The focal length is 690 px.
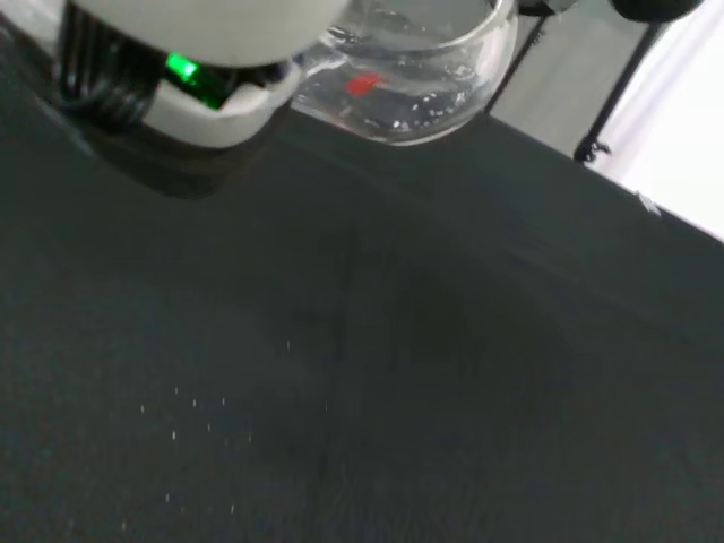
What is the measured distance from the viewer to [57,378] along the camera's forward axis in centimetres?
21.3

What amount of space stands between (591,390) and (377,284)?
13.0 cm

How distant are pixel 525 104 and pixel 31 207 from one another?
157.5 cm

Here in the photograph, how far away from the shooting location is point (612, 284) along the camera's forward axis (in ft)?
1.675

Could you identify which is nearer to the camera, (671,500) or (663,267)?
(671,500)

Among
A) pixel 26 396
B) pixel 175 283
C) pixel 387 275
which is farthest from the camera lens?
pixel 387 275

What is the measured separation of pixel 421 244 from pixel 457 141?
22.0 centimetres

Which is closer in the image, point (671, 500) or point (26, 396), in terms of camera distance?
point (26, 396)

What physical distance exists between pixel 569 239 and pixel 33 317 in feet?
1.363

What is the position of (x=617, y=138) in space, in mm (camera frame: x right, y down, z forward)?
(368, -196, 1017)

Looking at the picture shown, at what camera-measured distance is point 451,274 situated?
39.7cm

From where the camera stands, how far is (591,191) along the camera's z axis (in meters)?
0.686

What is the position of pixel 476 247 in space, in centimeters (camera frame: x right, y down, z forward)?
(7.2, -1.6, 44.4)

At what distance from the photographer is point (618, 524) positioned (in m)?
0.294

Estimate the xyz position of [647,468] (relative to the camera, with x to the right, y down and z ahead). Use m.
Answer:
(0.137, 0.095, 0.338)

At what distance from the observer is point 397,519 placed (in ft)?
0.771

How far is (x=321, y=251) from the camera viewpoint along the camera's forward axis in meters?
0.347

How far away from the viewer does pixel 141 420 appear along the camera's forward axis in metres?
0.216

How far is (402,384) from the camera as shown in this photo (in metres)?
0.295

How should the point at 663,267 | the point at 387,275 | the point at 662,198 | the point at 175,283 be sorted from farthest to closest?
the point at 662,198 > the point at 663,267 > the point at 387,275 > the point at 175,283

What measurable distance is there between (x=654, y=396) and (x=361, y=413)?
0.217 metres

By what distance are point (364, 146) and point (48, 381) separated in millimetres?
316
